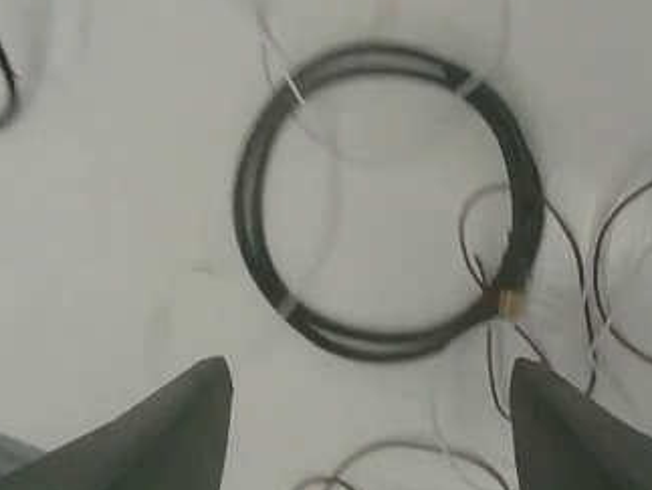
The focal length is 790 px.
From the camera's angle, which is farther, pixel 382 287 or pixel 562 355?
pixel 382 287

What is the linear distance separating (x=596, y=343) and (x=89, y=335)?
0.279m

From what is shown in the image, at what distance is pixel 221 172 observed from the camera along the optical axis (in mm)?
420

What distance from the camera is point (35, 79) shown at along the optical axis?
472 millimetres

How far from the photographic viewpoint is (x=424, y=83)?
1.223 feet

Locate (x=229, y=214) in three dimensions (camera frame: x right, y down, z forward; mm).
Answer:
(-50, -15, 417)

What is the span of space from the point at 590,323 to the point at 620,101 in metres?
0.097

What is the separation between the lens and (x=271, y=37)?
1.340 feet

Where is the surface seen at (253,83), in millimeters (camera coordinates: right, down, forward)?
(-37, -83, 412)

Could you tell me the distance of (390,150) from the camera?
1.247ft

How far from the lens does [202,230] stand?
1.391 feet

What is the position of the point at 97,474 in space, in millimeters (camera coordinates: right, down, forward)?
(-25, 26, 88)

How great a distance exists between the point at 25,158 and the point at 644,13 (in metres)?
0.347

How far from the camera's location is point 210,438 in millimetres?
131

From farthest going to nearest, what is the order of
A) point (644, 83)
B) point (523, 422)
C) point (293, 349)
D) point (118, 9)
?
1. point (118, 9)
2. point (293, 349)
3. point (644, 83)
4. point (523, 422)

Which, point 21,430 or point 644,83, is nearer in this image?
point 644,83

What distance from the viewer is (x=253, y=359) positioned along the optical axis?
0.410 meters

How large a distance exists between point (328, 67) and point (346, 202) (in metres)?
0.067

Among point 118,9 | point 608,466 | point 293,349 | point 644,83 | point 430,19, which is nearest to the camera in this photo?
point 608,466

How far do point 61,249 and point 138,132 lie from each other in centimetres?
8.4

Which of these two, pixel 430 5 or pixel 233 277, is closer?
pixel 430 5

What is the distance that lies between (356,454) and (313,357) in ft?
0.172

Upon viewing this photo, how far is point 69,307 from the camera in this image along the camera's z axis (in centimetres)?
46.1
